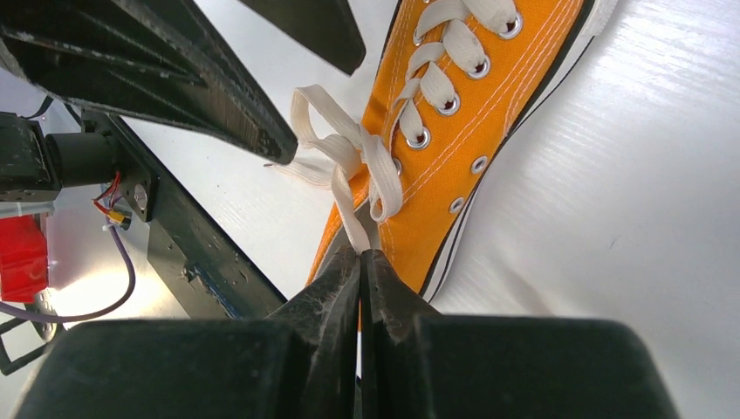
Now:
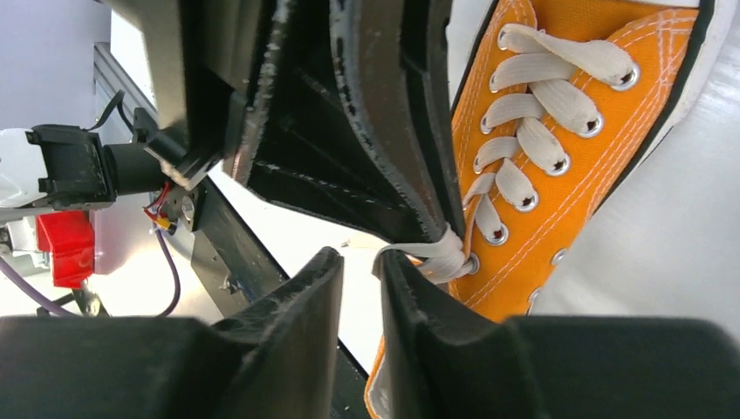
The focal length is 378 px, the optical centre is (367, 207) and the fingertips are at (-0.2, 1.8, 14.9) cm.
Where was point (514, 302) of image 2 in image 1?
[436, 212]
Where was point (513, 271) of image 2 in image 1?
[433, 177]
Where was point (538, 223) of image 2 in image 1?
[459, 127]
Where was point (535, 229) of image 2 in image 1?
[455, 134]
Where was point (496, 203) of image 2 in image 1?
[419, 107]
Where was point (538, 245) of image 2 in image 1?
[459, 151]
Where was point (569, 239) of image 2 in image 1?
[489, 146]
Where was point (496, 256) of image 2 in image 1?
[417, 160]
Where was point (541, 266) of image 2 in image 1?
[461, 174]
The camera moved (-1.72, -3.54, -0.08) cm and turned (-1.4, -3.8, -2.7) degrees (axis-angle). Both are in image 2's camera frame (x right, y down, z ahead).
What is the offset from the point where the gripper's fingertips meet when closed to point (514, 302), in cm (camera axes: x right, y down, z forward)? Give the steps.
In image 1: (436, 212)
Lens distortion: small
Without the rotation = (436, 212) rotated by (1.4, 3.8, 2.7) degrees = (462, 207)
Shift in y = 207 - 302 = -95 px
Pixels from centre = 207 - 207 = 0 px
Depth = (focal length * move down - pixels from centre * move ahead) / shift = (378 * (-3.54) - 0 * (-0.08)) / (-95) = (-1338.12 - 0) / (-95) = -1338.12 / (-95) = 14.1 cm
Right of the camera = (x - centre x) * depth / focal length = (514 - 367) * 14.1 / 378 = 5.5 cm
Down from the camera = (y - centre y) * depth / focal length = (302 - 207) * 14.1 / 378 = 3.5 cm
From the fingertips = (right, down, depth) - fingertips = (5.5, 3.5, 14.1) - (-0.2, 1.8, 14.9) = (5.7, 1.7, -0.8) cm
Is that point where the fingertips would close? no
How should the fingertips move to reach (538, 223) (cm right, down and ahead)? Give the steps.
In image 1: (459, 127)
Lens distortion: small
Without the rotation = (459, 127) rotated by (1.4, 3.8, 2.7) degrees = (491, 121)
Shift in y = 121 - 223 = -102 px
Pixels from centre = 121 - 207 = -86 px
Depth = (focal length * move down - pixels from centre * move ahead) / shift = (378 * (-3.54) - (-86) * (-0.08)) / (-102) = (-1338.12 - 6.88) / (-102) = -1345 / (-102) = 13.2 cm
Right of the camera = (x - centre x) * depth / focal length = (538 - 367) * 13.2 / 378 = 6.0 cm
Down from the camera = (y - centre y) * depth / focal length = (223 - 207) * 13.2 / 378 = 0.6 cm
From the fingertips = (right, down, depth) - fingertips = (6.0, 0.6, 13.2) - (-0.2, 1.8, 14.9) = (6.2, -1.2, -1.7) cm
Is that point where the fingertips would close? no
